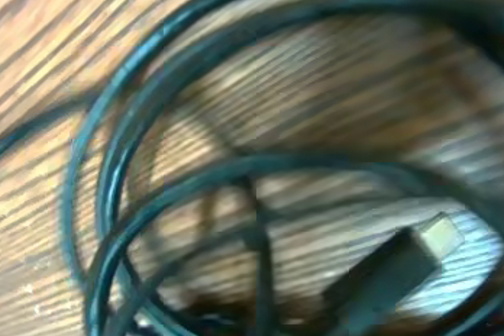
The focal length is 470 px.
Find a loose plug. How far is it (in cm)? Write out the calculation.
Pixel: (417, 249)
Opposite edges: (364, 258), (399, 302)
Size in pixels = √((399 − 364)² + (302 − 258)²) = 56 px
Physical size ≈ 1.5 cm
Depth = focal length × physical size ÷ size in pixels = 470 × 1.5 ÷ 56 = 12.6 cm
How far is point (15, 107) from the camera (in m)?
0.151
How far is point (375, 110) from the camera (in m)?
0.110
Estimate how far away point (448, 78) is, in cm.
10.2
